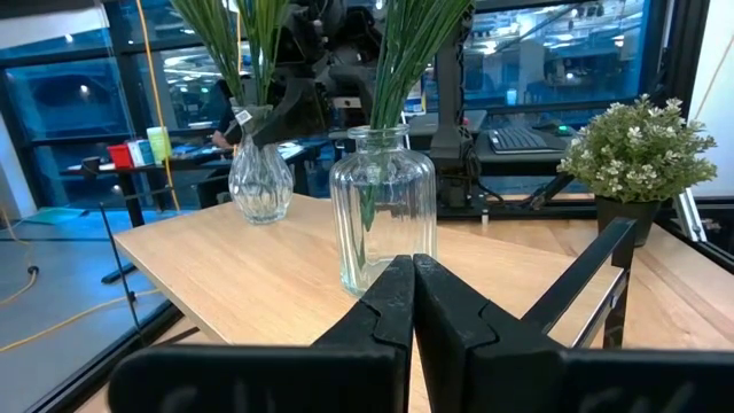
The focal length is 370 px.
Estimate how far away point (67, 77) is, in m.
3.473
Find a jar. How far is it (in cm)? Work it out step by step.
Position in the image: (260, 177)
Opposite edges: (232, 165), (287, 165)
Span in the image = 287 - 232 = 55 px
Real span ~ 5.3 cm
Depth = focal length * real span / span in the image = 370 * 5.3 / 55 = 35.7 cm
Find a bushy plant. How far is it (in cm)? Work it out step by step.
Position in the image: (633, 158)
Opposite edges: (634, 105), (639, 201)
Span in the image = sqrt((639 - 634)**2 + (201 - 105)**2) = 96 px
Real span ~ 14.2 cm
Depth = focal length * real span / span in the image = 370 * 14.2 / 96 = 54.7 cm
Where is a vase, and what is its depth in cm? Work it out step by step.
Position in the image: (383, 177)
Opposite edges: (335, 213), (435, 202)
Span in the image = sqrt((435 - 335)**2 + (213 - 202)**2) = 101 px
Real span ~ 5.9 cm
Depth = focal length * real span / span in the image = 370 * 5.9 / 101 = 21.6 cm
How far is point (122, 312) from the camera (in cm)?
206.9
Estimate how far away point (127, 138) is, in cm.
357.7
